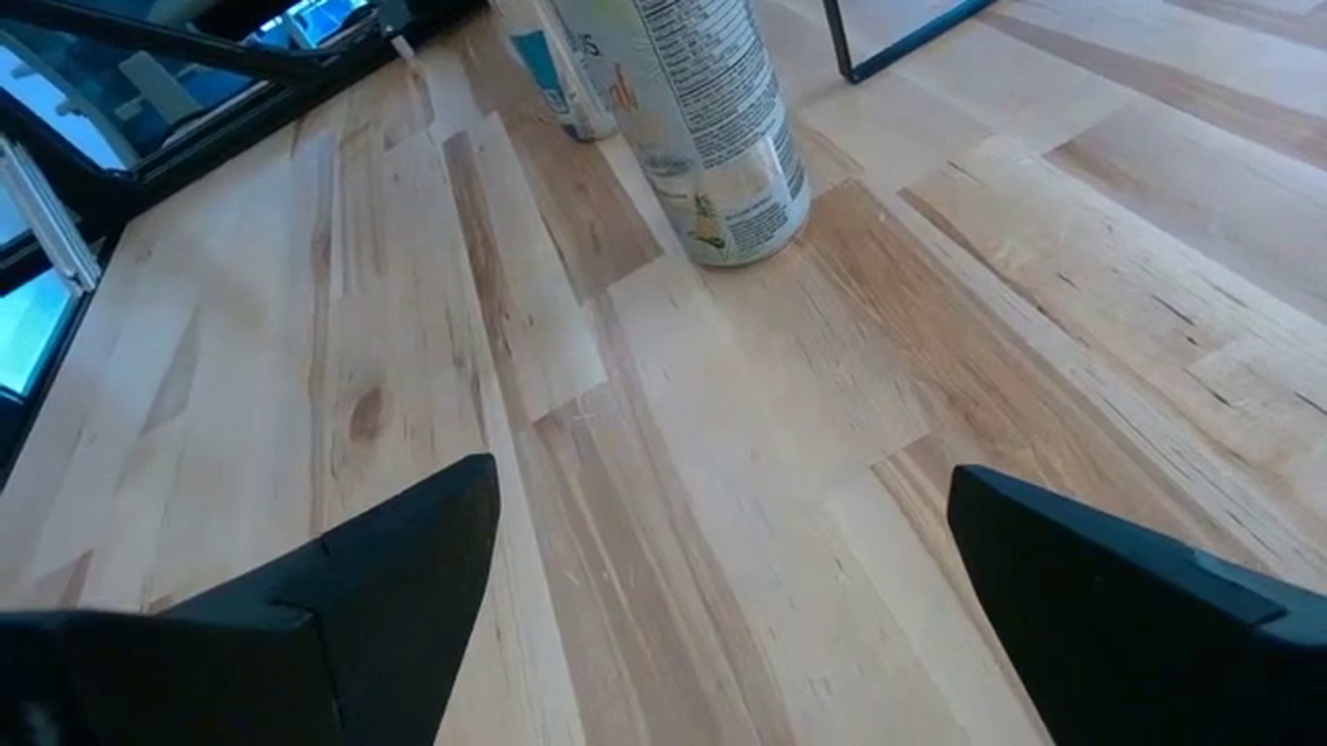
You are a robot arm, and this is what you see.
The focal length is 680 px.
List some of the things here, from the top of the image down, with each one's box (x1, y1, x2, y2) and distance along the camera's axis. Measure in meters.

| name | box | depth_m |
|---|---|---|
| white spray can | [552, 0, 811, 265] | 0.209 |
| black metal frame | [823, 0, 995, 85] | 0.315 |
| white spray can | [493, 0, 618, 141] | 0.334 |
| black metal frame | [0, 0, 483, 487] | 0.619 |

